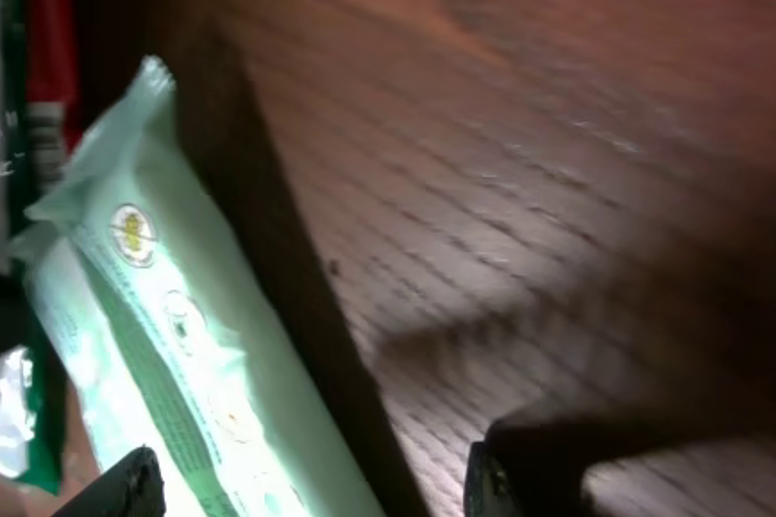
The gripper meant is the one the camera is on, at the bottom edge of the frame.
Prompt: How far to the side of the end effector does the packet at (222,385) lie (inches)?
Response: left by 0.6

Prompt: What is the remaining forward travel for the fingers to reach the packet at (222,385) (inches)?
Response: 0.7

